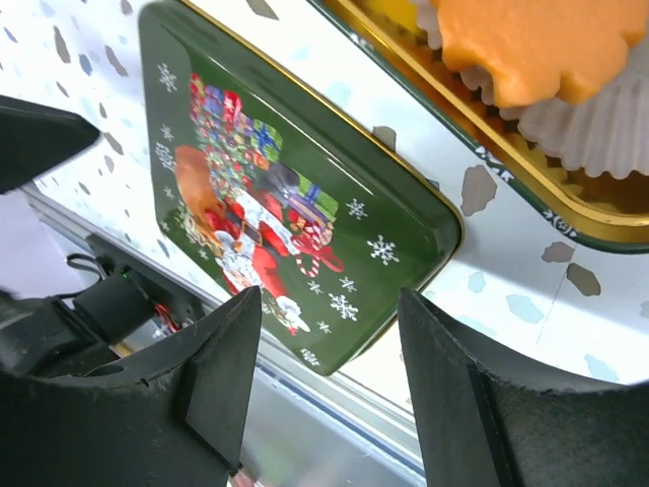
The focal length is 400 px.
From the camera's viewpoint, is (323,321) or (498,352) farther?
(323,321)

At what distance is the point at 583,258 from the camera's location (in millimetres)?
129

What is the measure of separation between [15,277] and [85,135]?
574mm

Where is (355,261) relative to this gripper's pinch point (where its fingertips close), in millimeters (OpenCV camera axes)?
(11, -13, 25)

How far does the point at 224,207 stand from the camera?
21.4 centimetres

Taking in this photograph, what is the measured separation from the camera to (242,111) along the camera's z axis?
6.41 inches

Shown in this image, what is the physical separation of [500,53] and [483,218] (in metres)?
0.077

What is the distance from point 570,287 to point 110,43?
0.858ft

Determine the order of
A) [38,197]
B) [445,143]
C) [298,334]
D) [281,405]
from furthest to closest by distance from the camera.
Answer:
[38,197] → [281,405] → [298,334] → [445,143]

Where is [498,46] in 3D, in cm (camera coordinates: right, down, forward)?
(3.1, -3.8, 7.4)

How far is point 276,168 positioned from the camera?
0.170 meters

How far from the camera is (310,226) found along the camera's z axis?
7.03 inches

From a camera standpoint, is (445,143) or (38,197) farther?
(38,197)

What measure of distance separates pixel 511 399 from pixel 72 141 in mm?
182

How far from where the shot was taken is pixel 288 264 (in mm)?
209

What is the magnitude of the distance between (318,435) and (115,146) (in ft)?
0.994

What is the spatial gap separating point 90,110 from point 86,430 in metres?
0.306

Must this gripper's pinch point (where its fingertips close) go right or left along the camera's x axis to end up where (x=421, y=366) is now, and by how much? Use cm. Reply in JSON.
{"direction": "right", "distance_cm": 2.7}

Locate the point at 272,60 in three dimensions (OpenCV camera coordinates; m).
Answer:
(-0.024, -0.076, 0.160)

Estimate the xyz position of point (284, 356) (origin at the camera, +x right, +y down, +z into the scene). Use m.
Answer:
(-0.039, 0.086, 0.322)

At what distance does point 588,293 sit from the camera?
0.440 ft

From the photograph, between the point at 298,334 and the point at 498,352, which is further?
the point at 298,334

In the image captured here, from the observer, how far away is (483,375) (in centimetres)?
7.0

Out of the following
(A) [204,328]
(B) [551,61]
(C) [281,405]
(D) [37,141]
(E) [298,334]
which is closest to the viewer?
(B) [551,61]

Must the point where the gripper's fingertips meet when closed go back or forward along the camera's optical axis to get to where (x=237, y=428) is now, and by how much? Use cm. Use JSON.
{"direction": "back", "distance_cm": 3.5}

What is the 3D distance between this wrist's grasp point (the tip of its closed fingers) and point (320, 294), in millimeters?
58

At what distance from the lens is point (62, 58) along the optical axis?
26.9 cm
